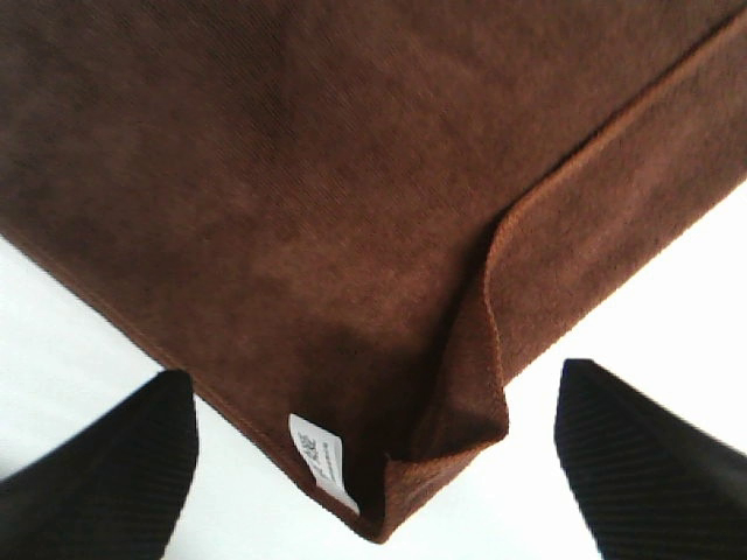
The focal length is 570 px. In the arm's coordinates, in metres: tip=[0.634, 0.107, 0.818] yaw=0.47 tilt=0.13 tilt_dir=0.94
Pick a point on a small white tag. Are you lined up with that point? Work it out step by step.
Small white tag: at (321, 461)
Spot straight below the gripper: (339, 272)
Offset right in the image ≈ -0.008 m
Offset up in the image ≈ -0.066 m
Image right, in the arm's axes = (cos(yaw), sin(yaw)) = (cos(0.47), sin(0.47)) = (0.892, 0.453)
Image up, in the arm's axes = (-sin(yaw), cos(yaw)) = (-0.453, 0.892)
Move = offset right × image right + offset up × image up = -0.008 × (0.892, 0.453) + (-0.066) × (-0.453, 0.892) = (0.023, -0.062) m
Target = tip + move = (0.634, 0.107) + (0.023, -0.062) = (0.657, 0.045) m
Distance to move = √(0.023² + (-0.062)²) = 0.066 m
Lined up (within 0.02 m)? 0.066 ≥ 0.02, so no
